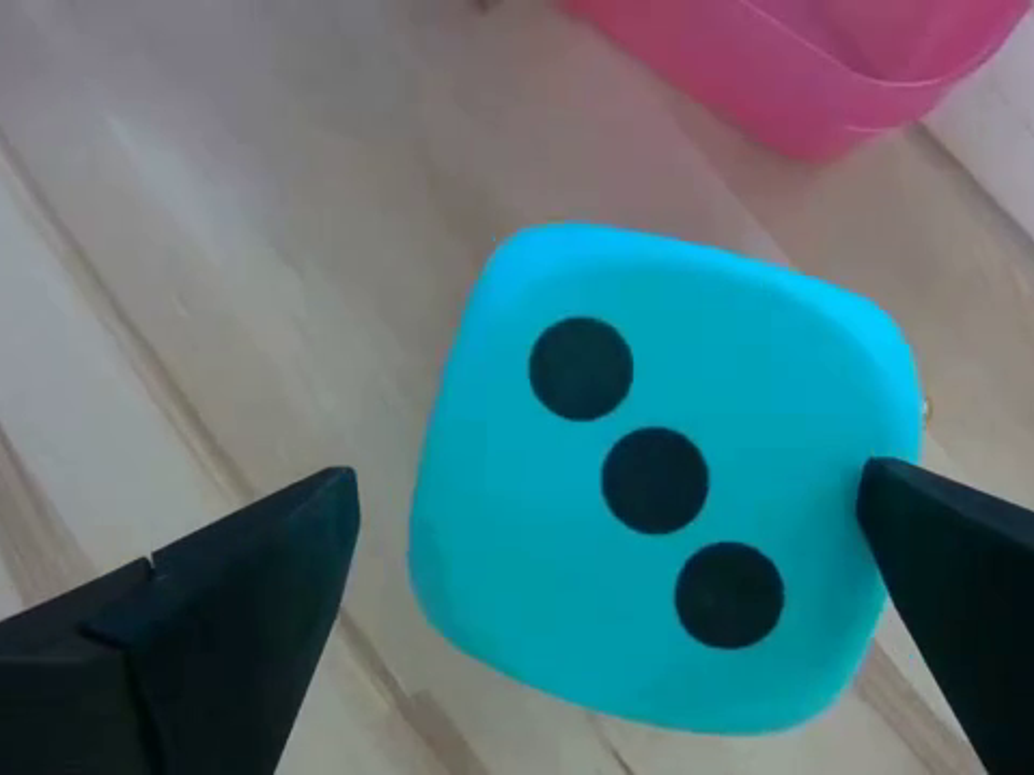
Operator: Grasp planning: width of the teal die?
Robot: Approx. 0.072 metres.
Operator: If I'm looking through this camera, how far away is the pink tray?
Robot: Approx. 0.127 metres.
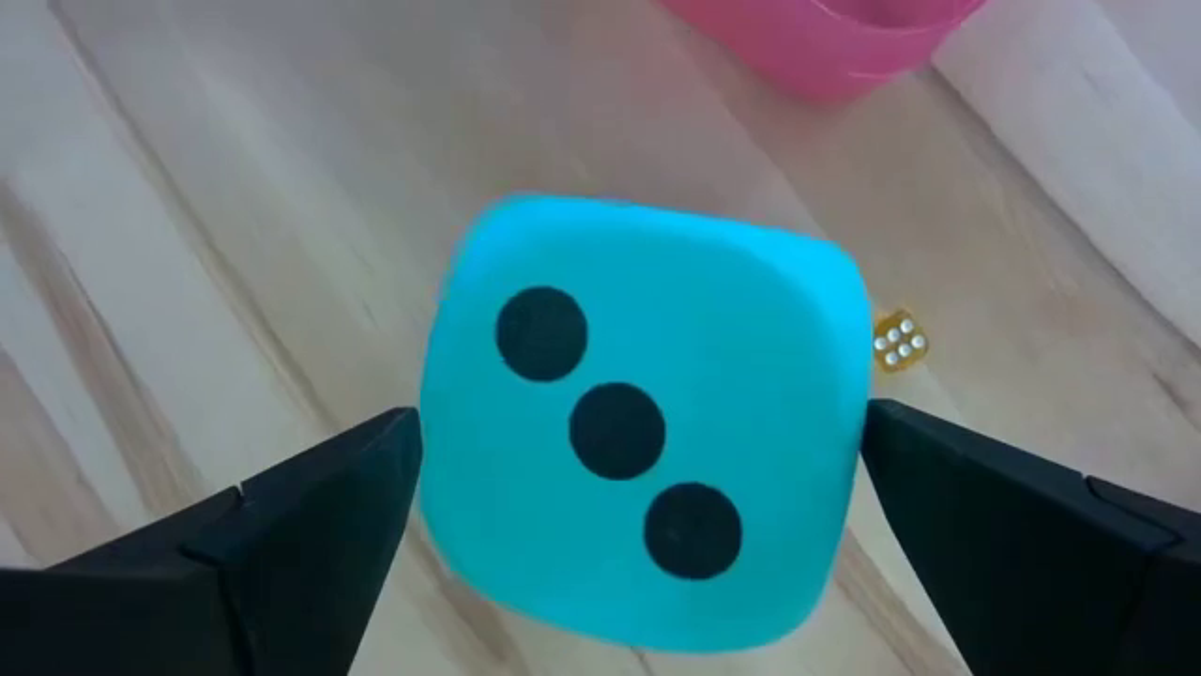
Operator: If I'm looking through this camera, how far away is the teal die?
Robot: Approx. 0.104 metres.
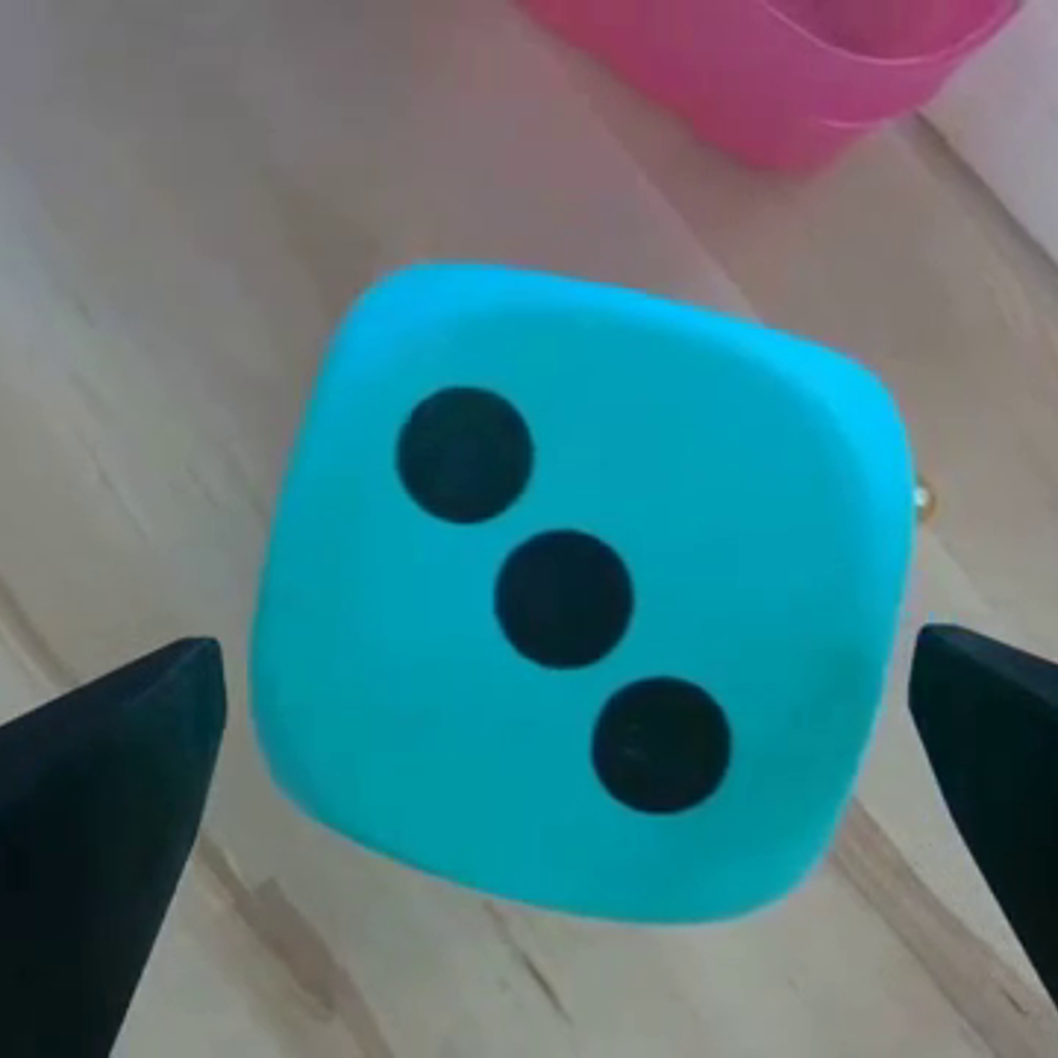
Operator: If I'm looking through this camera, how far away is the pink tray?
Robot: Approx. 0.141 metres.
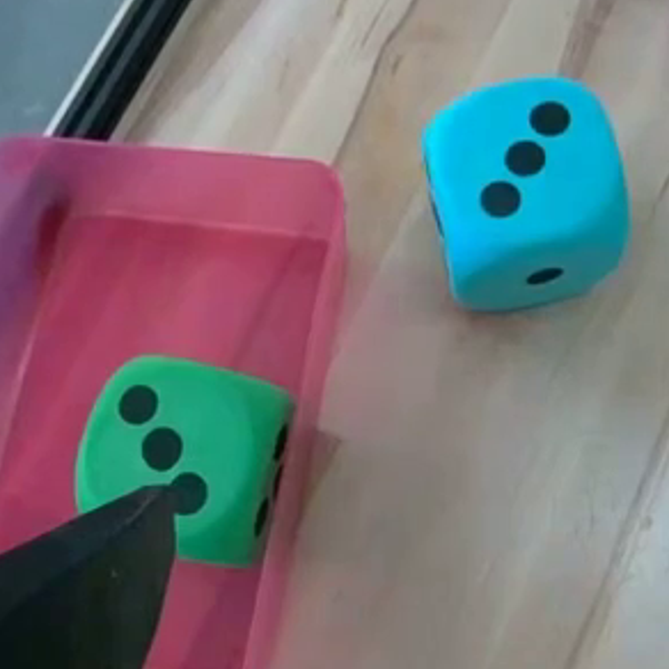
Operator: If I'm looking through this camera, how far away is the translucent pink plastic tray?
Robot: Approx. 0.417 metres.
